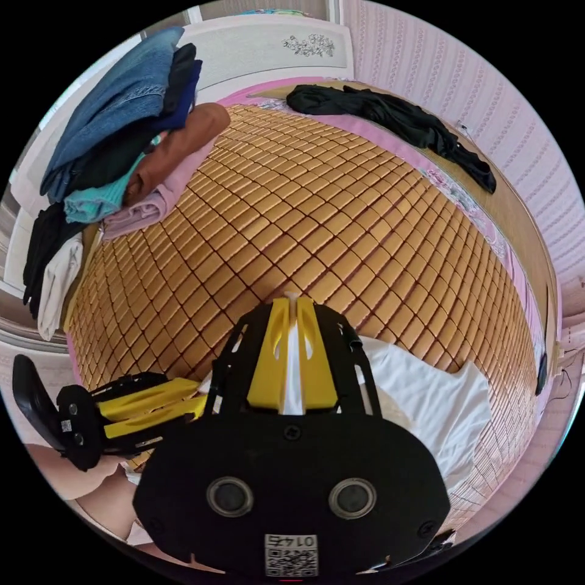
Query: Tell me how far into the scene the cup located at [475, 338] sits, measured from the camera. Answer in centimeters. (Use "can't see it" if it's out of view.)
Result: can't see it
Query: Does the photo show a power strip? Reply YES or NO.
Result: NO
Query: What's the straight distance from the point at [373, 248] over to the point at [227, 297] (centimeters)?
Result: 17.7 centimeters
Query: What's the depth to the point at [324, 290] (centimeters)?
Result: 17.5 centimeters
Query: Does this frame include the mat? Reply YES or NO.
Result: YES
